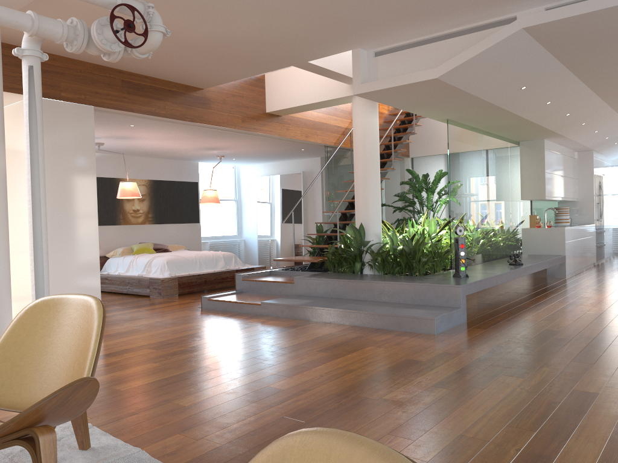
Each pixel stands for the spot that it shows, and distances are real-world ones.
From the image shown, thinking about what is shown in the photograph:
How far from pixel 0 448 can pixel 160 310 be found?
16.0 ft

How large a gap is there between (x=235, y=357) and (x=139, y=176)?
672 centimetres

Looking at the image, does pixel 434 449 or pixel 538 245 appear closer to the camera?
pixel 434 449

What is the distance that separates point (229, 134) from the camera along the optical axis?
25.6ft

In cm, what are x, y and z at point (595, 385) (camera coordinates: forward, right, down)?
(320, 171, 92)

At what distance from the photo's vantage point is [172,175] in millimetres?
10621

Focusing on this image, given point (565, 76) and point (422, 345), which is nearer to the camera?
point (422, 345)

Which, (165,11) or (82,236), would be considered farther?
(82,236)

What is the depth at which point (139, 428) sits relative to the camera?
8.97 ft

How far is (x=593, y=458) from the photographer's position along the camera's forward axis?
2250mm

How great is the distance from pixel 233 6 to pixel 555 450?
3621mm

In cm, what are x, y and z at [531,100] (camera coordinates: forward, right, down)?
(617, 257, -151)

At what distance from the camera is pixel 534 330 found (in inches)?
189

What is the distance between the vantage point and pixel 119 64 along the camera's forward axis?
5.48 meters

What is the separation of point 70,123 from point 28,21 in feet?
7.34

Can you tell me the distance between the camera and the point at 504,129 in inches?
303

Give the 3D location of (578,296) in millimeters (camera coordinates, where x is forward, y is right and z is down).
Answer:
(6617, 3332, 810)

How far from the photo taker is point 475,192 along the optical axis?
290 inches

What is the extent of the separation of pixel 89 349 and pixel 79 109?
12.4 ft

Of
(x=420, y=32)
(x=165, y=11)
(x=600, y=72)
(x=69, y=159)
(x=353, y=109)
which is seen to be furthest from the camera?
(x=353, y=109)

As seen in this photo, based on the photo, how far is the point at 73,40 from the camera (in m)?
3.35

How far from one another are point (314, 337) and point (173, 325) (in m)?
1.66

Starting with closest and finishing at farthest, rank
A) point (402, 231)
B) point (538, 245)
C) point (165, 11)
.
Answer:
point (165, 11), point (402, 231), point (538, 245)
